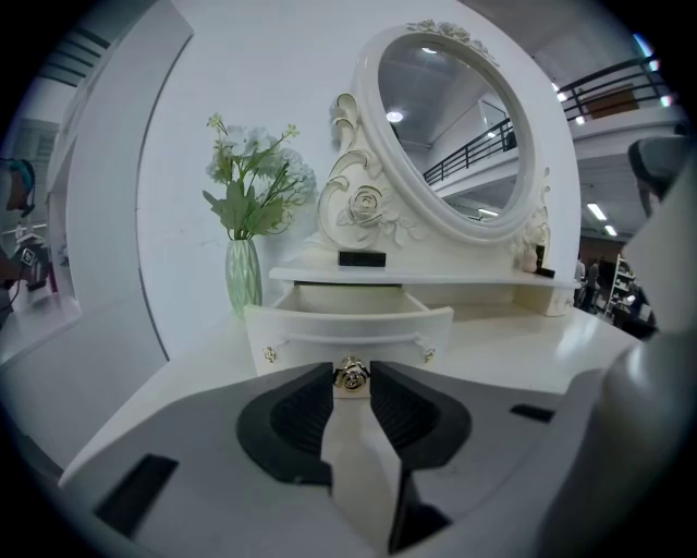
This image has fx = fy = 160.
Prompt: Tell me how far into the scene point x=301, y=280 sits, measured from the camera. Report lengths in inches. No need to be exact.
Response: 7in

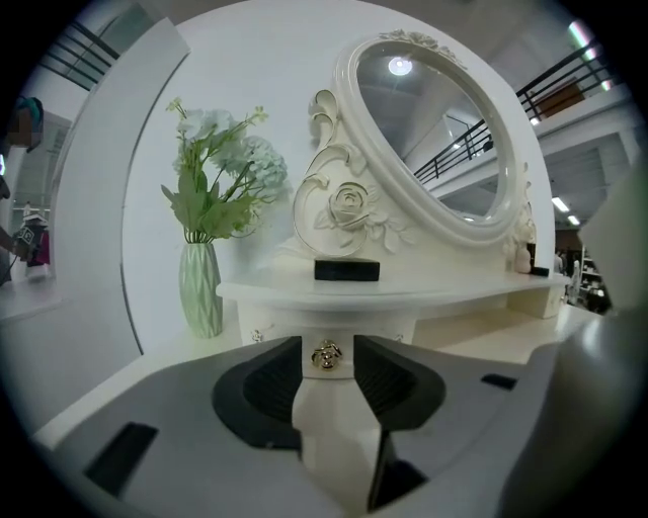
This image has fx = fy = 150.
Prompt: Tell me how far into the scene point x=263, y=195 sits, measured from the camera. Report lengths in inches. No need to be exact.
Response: 7in

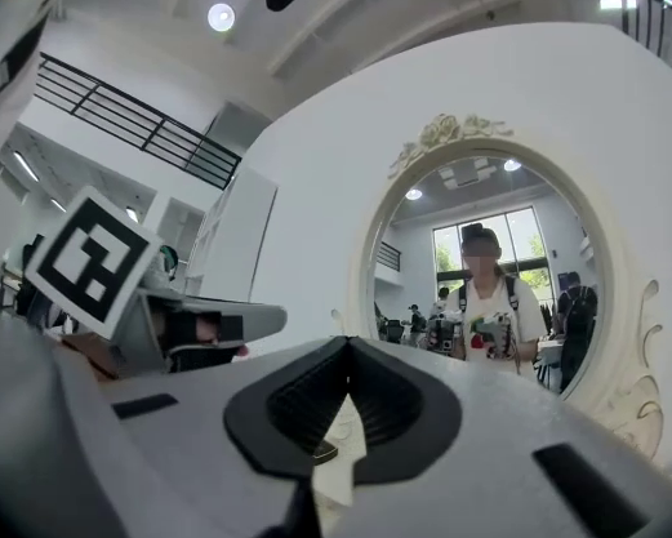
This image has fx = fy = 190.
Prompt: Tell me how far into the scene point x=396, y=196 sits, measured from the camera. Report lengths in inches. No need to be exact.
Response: 18in

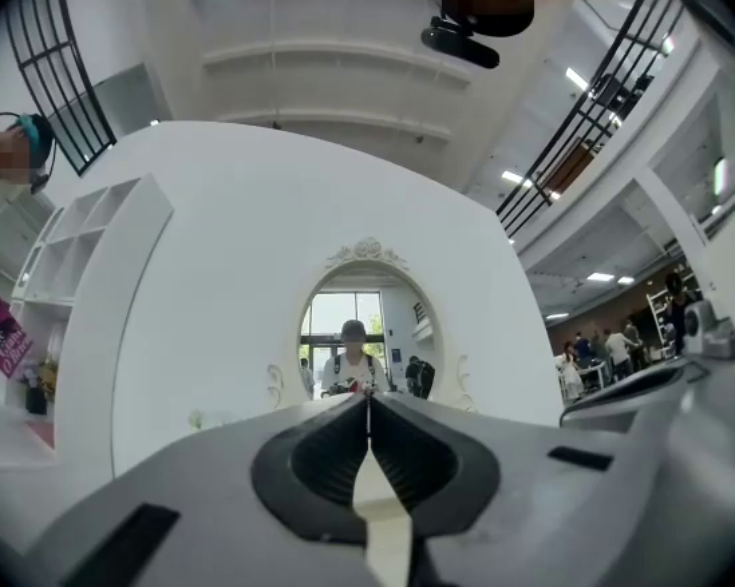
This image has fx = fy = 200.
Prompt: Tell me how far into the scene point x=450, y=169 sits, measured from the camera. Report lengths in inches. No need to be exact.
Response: 158in

